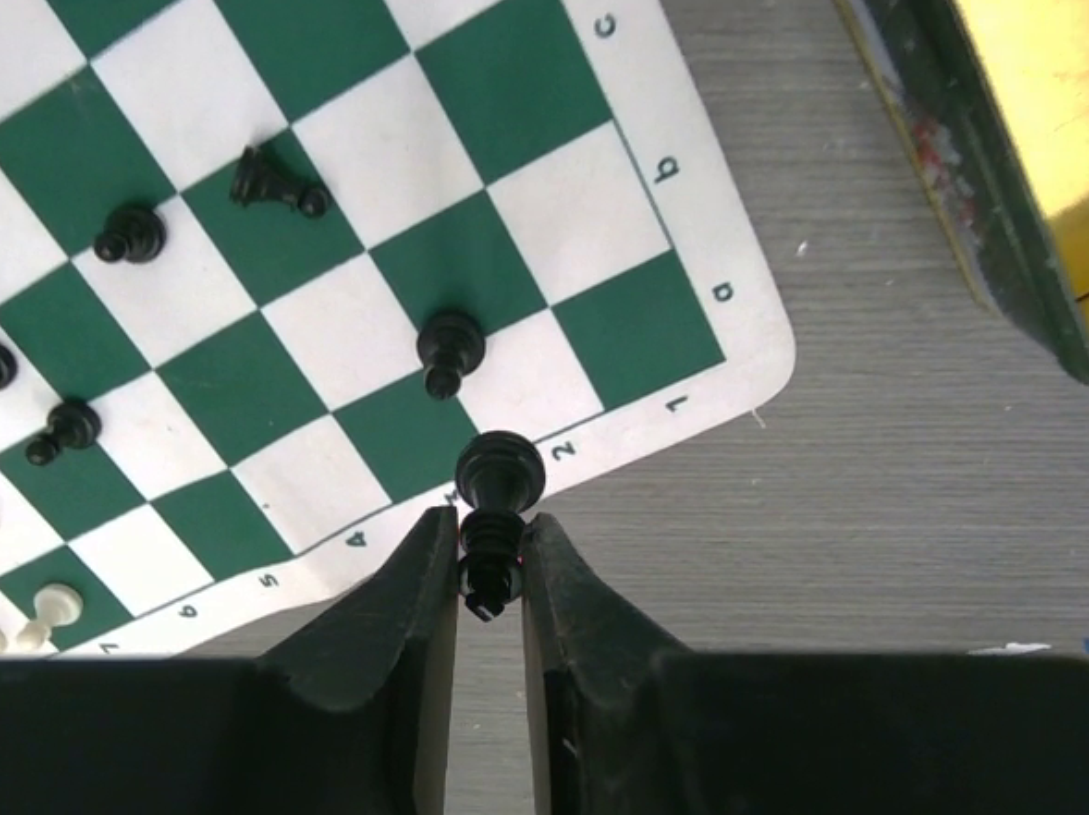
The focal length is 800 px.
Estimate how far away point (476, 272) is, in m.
0.221
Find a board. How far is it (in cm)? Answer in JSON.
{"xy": [481, 102], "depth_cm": 20.1}
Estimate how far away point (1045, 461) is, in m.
0.239
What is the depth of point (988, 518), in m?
0.248
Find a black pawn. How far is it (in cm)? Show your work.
Pixel: (450, 344)
Edge pixels: (422, 333), (471, 373)
Size in pixels = sqrt((471 - 422)**2 + (373 - 333)**2) = 63 px
Physical size ~ 1.8 cm
Depth = focal length * physical size / size in pixels = 800 * 1.8 / 63 = 22.9 cm
